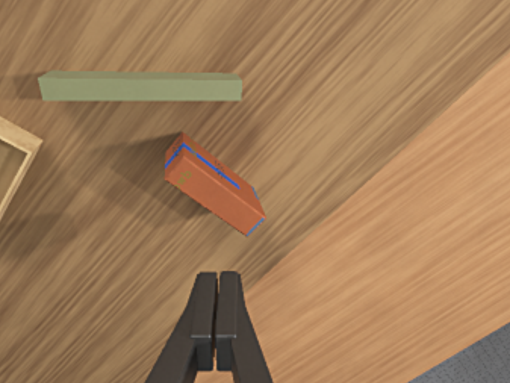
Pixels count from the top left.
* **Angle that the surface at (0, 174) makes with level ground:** 0 deg
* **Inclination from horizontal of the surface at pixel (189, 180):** 0 deg
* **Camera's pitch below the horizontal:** 62 deg
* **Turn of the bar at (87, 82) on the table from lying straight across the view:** 3 deg
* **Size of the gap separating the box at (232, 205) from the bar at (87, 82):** 2.2cm
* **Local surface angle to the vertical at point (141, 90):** 90 deg
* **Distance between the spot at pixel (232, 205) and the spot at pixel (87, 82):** 9.2cm
